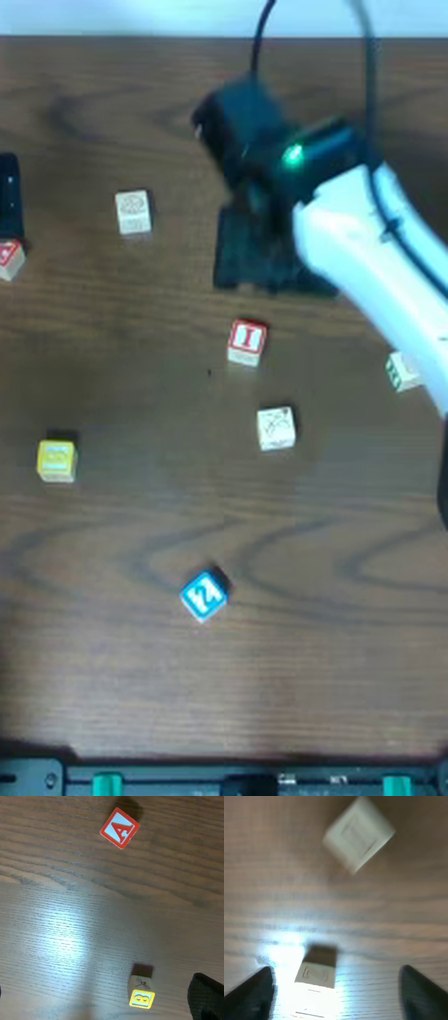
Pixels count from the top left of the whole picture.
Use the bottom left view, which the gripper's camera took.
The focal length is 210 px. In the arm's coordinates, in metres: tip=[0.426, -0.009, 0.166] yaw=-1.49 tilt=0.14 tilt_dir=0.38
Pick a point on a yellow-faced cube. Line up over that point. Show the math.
Yellow-faced cube: pixel (141, 993)
Spot straight below the gripper: (97, 892)
Offset right in the picture ≈ 0.063 m
Offset up in the picture ≈ -0.128 m
Picture right, in the arm's axes = (cos(yaw), sin(yaw)) = (cos(-1.49), sin(-1.49)) = (0.081, -0.997)
Picture up, in the arm's axes = (-sin(yaw), cos(yaw)) = (0.997, 0.081)
Move = offset right × picture right + offset up × picture up = 0.063 × (0.081, -0.997) + (-0.128) × (0.997, 0.081) = (-0.123, -0.073) m
Goal = tip + move = (0.426, -0.009) + (-0.123, -0.073) = (0.303, -0.082) m
Length of the move = √((-0.123)² + (-0.073)²) = 0.143 m
Lined up before the move (within 0.02 m)? 0.143 ≥ 0.02, so no
